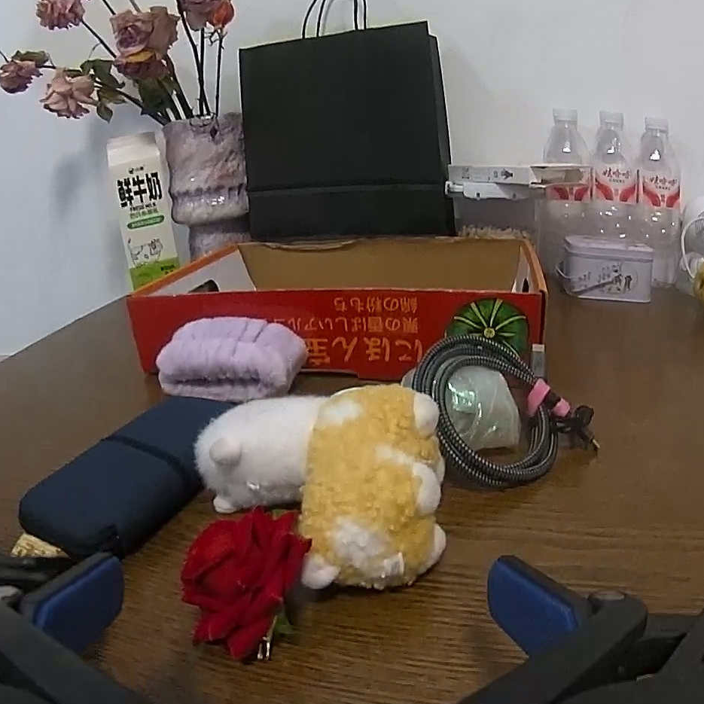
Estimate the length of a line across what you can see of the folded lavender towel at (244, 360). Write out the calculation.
True size ~ 10.5 cm
Edges: (159, 352), (302, 367)
Size in pixels = sqrt((302 - 159)**2 + (367 - 352)**2) = 144 px
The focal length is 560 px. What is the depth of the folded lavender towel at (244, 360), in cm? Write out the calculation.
Depth = focal length * true size / size in pixels = 560 * 10.5 / 144 = 40.8 cm
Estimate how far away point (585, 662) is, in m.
0.066
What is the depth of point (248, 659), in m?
0.198
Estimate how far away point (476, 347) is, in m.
0.305
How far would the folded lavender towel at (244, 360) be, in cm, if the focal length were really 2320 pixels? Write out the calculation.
Depth = focal length * true size / size in pixels = 2320 * 10.5 / 144 = 169.2 cm
